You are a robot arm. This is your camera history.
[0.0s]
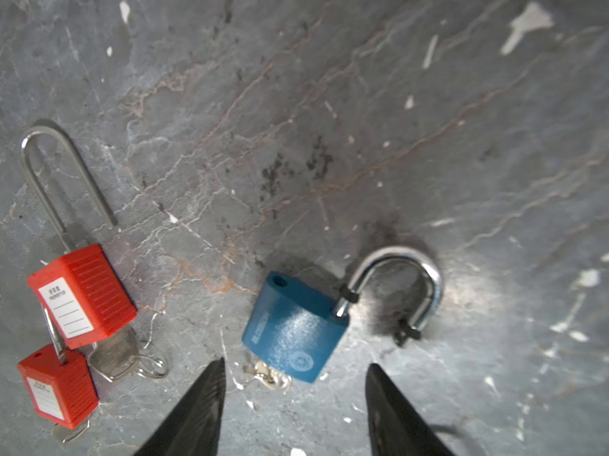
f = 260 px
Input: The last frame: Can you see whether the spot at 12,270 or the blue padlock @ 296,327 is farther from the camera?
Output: the spot at 12,270
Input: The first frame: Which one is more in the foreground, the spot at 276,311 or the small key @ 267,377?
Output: the spot at 276,311
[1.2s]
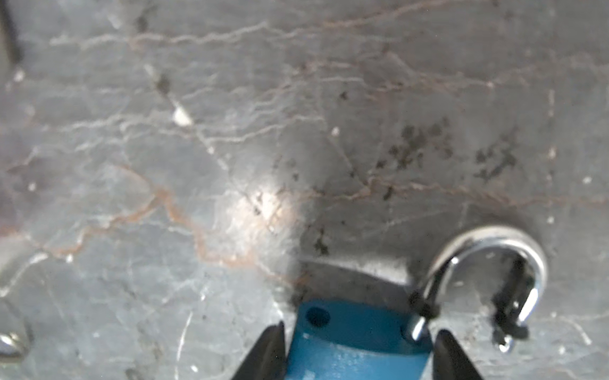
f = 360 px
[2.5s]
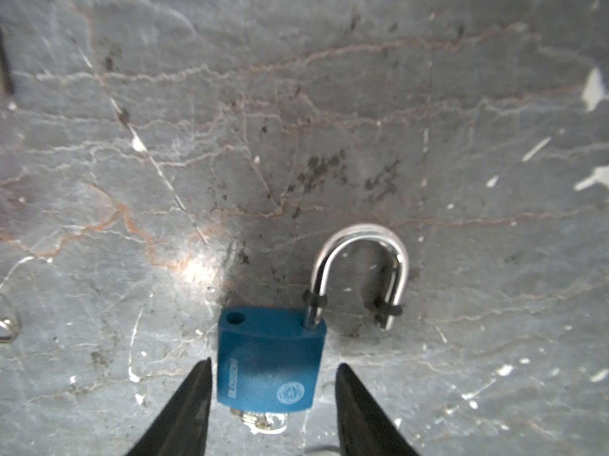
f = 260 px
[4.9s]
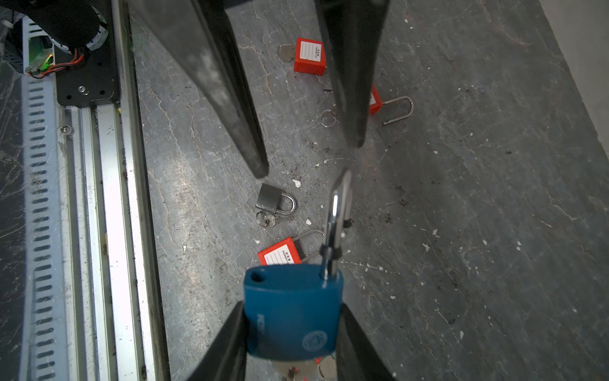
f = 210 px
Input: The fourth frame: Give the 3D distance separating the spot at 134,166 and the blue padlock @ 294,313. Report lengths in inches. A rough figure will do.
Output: 12 inches
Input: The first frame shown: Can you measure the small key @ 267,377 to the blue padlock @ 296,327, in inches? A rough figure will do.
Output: 2 inches
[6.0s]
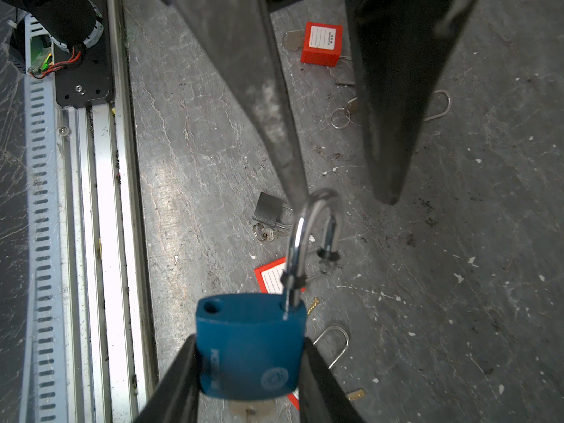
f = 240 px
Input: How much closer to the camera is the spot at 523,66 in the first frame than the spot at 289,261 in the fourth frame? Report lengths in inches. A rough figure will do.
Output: 7 inches
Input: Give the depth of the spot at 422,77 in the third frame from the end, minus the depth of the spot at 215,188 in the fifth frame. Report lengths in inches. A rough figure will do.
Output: -8 inches
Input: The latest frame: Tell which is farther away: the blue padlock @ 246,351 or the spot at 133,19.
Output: the spot at 133,19
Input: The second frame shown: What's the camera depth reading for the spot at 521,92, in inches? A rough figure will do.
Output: 3 inches
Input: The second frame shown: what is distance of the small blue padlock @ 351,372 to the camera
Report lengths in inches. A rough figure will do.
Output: 4 inches
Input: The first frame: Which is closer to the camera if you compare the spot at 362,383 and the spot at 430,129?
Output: the spot at 430,129
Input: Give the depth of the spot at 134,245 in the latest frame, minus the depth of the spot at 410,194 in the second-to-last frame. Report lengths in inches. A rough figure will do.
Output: -2 inches
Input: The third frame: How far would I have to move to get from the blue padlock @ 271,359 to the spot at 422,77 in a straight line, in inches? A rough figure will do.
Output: 4 inches
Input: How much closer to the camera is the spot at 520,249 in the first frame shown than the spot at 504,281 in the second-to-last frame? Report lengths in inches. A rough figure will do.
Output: 8 inches
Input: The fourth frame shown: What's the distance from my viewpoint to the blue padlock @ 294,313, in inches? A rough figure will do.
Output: 3 inches
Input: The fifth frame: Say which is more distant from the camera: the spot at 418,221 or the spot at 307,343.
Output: the spot at 418,221
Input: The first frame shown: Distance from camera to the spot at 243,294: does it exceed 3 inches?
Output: yes
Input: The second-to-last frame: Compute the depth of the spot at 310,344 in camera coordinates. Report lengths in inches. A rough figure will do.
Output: 3 inches
